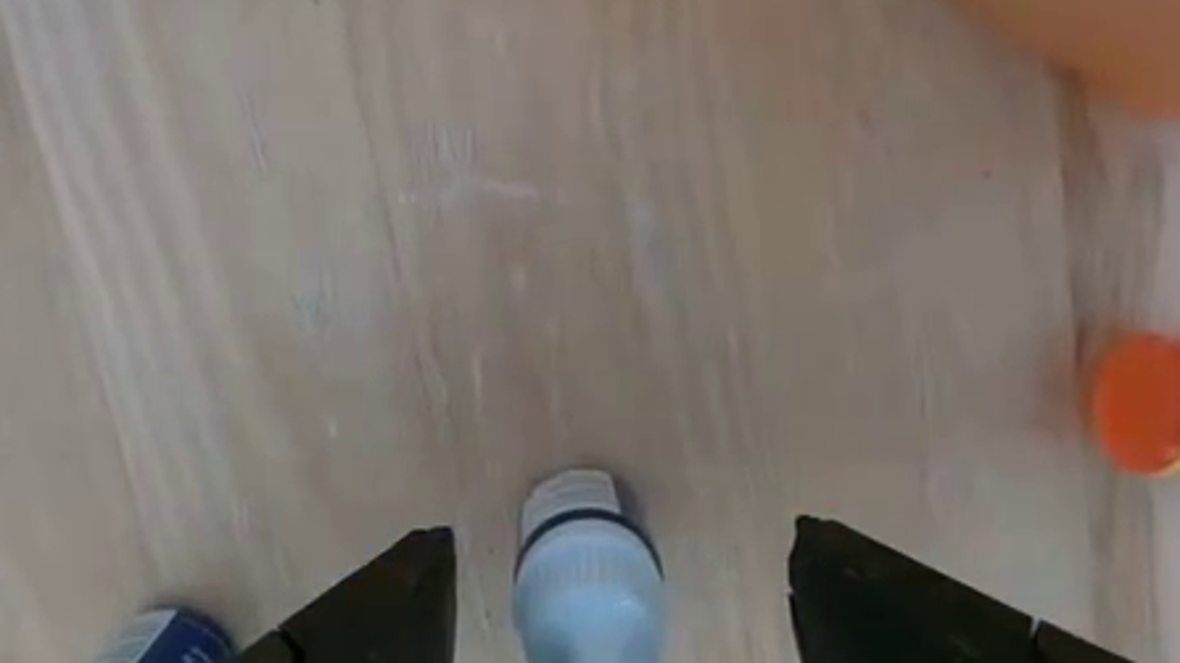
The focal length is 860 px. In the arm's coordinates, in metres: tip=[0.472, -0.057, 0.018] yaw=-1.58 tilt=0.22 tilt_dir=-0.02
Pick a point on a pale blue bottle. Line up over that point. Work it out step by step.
Pale blue bottle: pixel (587, 590)
Going straight down, the gripper lands at: (617, 544)
Error right in the image ≈ -0.005 m
Error up in the image ≈ -0.002 m
Image right, in the arm's axes = (cos(yaw), sin(yaw)) = (cos(-1.58), sin(-1.58)) = (-0.009, -1.000)
Image up, in the arm's axes = (-sin(yaw), cos(yaw)) = (1.000, -0.009)
Move = error right * image right + error up * image up = -0.005 * (-0.009, -1.000) + (-0.002) * (1.000, -0.009) = (-0.002, 0.005) m
Goal = tip + move = (0.472, -0.057) + (-0.002, 0.005) = (0.470, -0.052) m
Length of the move = sqrt((-0.002)^2 + 0.005^2) = 0.005 m
Lined up before the move (within 0.02 m)? 0.005 < 0.02, so yes
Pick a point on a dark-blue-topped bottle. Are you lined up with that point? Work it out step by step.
Dark-blue-topped bottle: pixel (141, 659)
Going straight down, the gripper lands at: (617, 544)
Error right in the image ≈ -0.068 m
Error up in the image ≈ -0.020 m
Image right, in the arm's axes = (cos(yaw), sin(yaw)) = (cos(-1.58), sin(-1.58)) = (-0.009, -1.000)
Image up, in the arm's axes = (-sin(yaw), cos(yaw)) = (1.000, -0.009)
Move = error right * image right + error up * image up = -0.068 * (-0.009, -1.000) + (-0.020) * (1.000, -0.009) = (-0.019, 0.068) m
Goal = tip + move = (0.472, -0.057) + (-0.019, 0.068) = (0.453, 0.011) m
Length of the move = sqrt((-0.019)^2 + 0.068^2) = 0.071 m
Lined up (within 0.02 m)? 0.071 >= 0.02, so no
